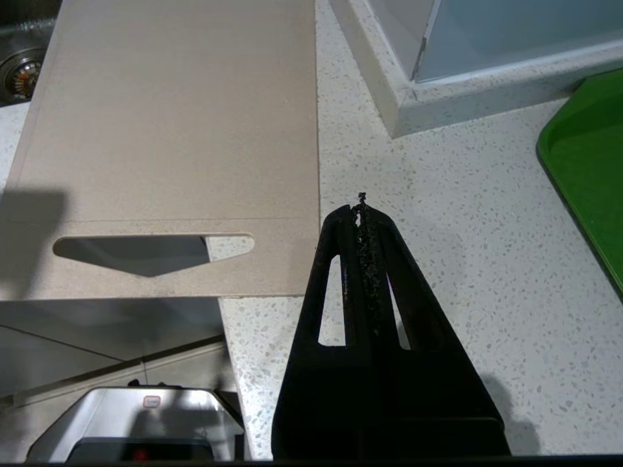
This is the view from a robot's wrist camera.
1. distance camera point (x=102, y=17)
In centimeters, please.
41.2
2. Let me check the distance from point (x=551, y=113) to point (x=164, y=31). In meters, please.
0.369
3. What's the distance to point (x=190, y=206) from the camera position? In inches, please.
13.0
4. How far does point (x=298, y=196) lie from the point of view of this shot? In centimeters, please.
33.4
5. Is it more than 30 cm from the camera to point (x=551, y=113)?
yes
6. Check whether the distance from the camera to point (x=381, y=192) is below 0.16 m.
no
